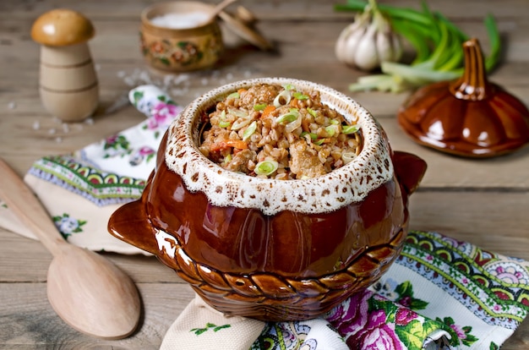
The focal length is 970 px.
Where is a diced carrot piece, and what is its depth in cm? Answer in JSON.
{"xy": [228, 144], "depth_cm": 49.9}
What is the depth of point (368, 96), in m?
0.794
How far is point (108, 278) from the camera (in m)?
0.564
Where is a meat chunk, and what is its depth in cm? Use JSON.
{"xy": [304, 161], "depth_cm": 49.0}
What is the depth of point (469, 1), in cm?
99.2
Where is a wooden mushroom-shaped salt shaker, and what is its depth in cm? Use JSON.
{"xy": [66, 64], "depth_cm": 70.7}
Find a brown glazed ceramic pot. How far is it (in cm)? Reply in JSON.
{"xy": [274, 220], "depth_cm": 47.7}
